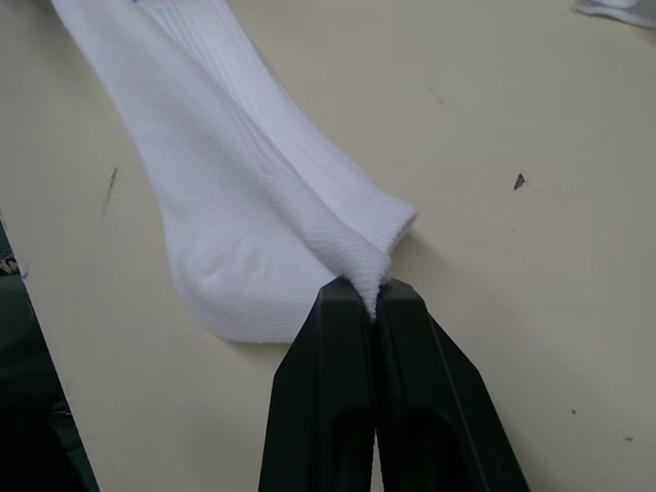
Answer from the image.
**Estimate the distance between the camera and point x=482, y=262.**
12.5 centimetres.

**the depth at point x=62, y=342?**
13.1 centimetres.

**How far into the scene is point x=257, y=286, counting from the camera?**
11.1 centimetres.

**does point x=372, y=232 sit closer to the lens than point x=290, y=382 does
Reply YES or NO.**
NO.

**Say the depth of point x=172, y=322.**
12.6 centimetres.

